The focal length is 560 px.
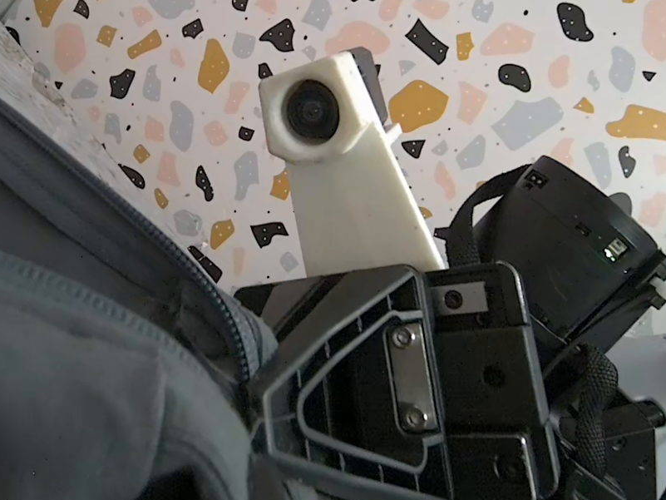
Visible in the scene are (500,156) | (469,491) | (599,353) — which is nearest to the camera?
(469,491)

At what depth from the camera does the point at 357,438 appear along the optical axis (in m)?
0.178

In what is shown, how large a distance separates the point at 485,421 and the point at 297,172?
96mm

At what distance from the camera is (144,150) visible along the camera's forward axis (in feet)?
2.271

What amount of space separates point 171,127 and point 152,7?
0.489ft

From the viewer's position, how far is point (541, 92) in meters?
0.671

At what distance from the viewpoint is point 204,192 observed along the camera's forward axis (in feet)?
2.291

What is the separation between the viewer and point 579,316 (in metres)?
0.254

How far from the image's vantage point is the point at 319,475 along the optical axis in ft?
0.457

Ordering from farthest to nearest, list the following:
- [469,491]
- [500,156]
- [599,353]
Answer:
[500,156] → [599,353] → [469,491]

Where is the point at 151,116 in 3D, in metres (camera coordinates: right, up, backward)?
(-0.238, 0.161, -0.685)

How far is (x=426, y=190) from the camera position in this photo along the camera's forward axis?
0.690 metres

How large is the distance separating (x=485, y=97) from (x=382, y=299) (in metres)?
0.552

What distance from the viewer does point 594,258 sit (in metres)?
0.247

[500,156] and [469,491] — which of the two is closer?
[469,491]

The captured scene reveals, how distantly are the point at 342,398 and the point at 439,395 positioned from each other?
0.096 feet

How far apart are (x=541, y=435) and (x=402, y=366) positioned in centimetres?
4.4

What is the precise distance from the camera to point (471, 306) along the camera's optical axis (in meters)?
0.198

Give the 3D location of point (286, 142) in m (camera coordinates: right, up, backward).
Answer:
(-0.018, 0.036, -0.200)

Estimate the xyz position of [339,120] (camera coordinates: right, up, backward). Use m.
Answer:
(0.001, 0.043, -0.196)

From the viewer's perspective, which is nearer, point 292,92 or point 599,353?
point 292,92

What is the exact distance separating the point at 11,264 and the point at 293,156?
0.130 meters

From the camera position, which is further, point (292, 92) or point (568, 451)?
point (568, 451)
